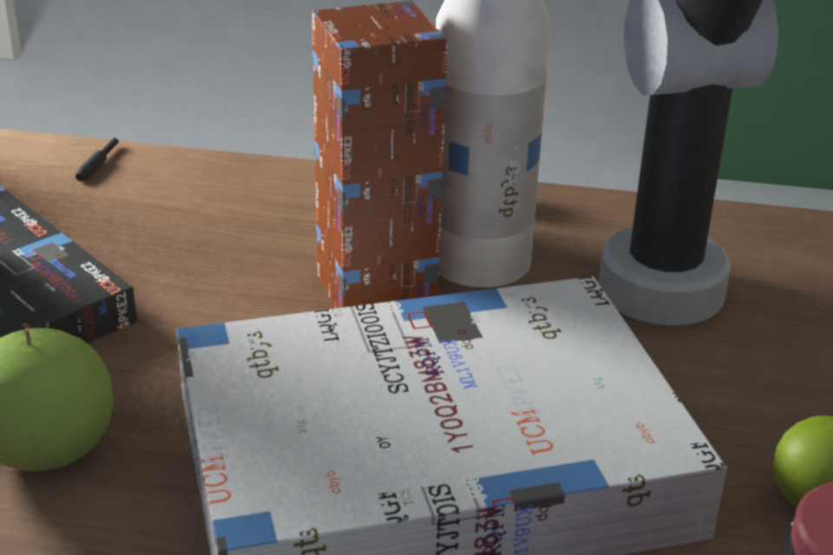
Input: Could you tell me how far apart the point at (175, 387) and the plug at (95, 161) really are in centimeters?
Output: 30.6 centimetres
Input: Less than 200 centimetres from the camera: is that where the plug at (95, 161) is? (Y/N)
Output: Y
Input: Could you work out the distance between the box at (444, 430) and the point at (380, 133) in centimeters?
Output: 20.7 centimetres
Input: Compare the depth of the point at (524, 355) and the point at (8, 60). Which is farther?
Output: The point at (8, 60)
Input: How far apart, point to point, are the point at (504, 491) and the point at (40, 349) in centimeters?
Output: 27.1 centimetres
Input: Work out how far the point at (8, 60) is from the point at (524, 355). Answer in centimeters.
Output: 264.6 centimetres
Input: Looking at this photo, what's the depth of the point at (504, 491) in centimeters?
Output: 66.9 centimetres
Input: What's the depth to the box at (444, 430) in centimeters?
Output: 71.0 centimetres
